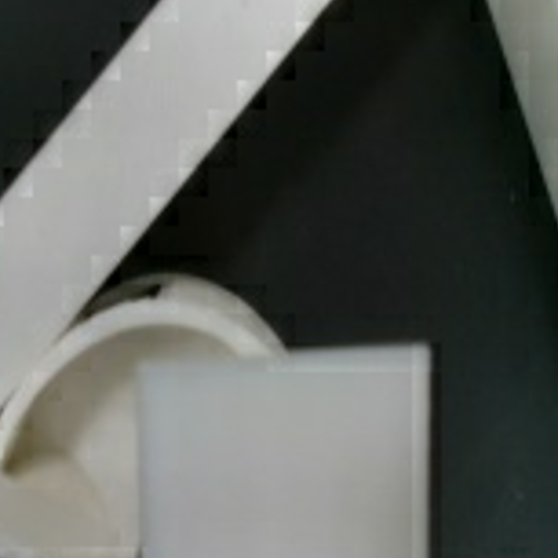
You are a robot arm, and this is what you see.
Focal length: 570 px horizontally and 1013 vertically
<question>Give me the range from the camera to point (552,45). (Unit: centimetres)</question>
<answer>About 13.9 cm</answer>
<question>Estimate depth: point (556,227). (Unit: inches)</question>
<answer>About 6.6 in</answer>
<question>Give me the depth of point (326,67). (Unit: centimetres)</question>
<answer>About 15.6 cm</answer>
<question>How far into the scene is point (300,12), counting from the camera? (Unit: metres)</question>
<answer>About 0.124 m</answer>
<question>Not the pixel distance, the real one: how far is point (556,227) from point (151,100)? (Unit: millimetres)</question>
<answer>About 115 mm</answer>
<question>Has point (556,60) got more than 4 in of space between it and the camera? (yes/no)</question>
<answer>Yes</answer>
